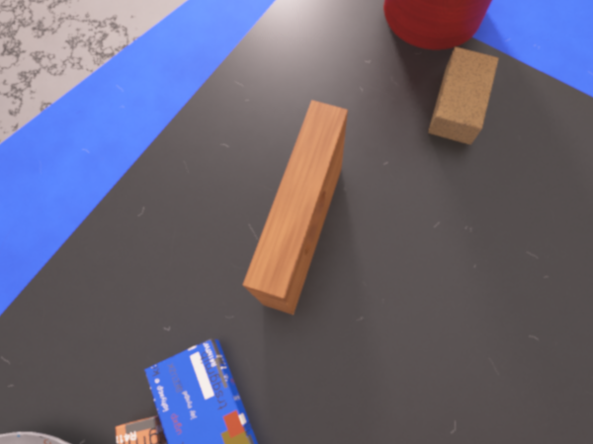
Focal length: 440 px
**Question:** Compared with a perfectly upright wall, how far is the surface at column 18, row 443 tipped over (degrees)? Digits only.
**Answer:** 51

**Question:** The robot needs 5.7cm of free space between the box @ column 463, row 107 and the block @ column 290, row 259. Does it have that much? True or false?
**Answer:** True

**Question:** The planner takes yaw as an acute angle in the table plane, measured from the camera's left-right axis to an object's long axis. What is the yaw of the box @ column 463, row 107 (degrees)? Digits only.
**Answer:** 71

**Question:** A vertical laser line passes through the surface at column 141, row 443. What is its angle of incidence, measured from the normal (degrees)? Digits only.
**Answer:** 0

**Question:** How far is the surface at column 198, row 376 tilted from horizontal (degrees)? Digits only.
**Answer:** 0

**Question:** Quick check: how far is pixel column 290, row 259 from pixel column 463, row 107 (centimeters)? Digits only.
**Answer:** 20.5

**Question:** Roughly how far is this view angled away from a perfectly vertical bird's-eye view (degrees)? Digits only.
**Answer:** 18

